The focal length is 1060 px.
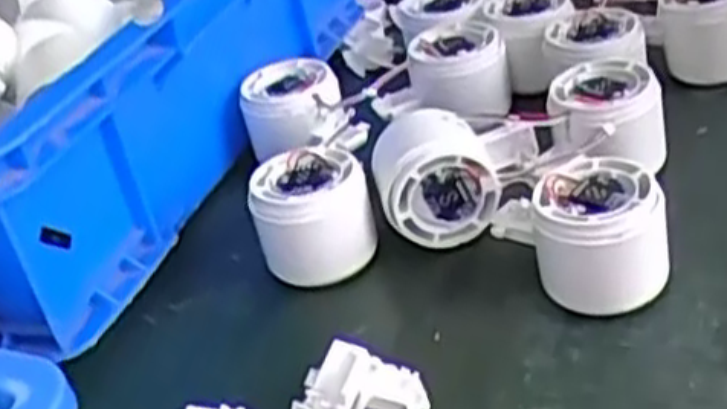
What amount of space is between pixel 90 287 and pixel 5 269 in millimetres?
40

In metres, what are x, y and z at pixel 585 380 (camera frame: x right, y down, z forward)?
(0.093, 0.073, 0.440)

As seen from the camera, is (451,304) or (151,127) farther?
(151,127)

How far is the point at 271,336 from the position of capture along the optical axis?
1.660 feet

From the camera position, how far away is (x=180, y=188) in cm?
58.1

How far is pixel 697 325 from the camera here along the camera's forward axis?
0.452 m

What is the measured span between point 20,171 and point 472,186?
0.209 m

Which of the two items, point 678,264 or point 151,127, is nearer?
point 678,264

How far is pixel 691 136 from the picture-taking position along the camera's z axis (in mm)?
579

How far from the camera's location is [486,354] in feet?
1.524

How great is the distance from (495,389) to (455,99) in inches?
8.75

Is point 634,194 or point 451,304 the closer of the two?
point 634,194

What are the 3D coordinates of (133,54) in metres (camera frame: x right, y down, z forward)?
(-0.115, -0.076, 0.538)

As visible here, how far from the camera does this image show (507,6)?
0.646 meters

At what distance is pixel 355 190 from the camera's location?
20.26 inches

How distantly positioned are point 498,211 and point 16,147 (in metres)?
0.224

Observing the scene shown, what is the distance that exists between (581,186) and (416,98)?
0.565 ft

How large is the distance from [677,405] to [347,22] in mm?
415

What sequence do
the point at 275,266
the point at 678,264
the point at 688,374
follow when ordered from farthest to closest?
the point at 275,266 > the point at 678,264 > the point at 688,374

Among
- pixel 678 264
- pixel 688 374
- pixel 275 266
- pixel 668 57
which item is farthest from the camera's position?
pixel 668 57

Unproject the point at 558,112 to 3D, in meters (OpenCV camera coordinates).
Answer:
(0.098, -0.047, 0.531)

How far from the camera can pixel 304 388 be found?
44.7cm

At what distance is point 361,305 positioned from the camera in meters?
0.516
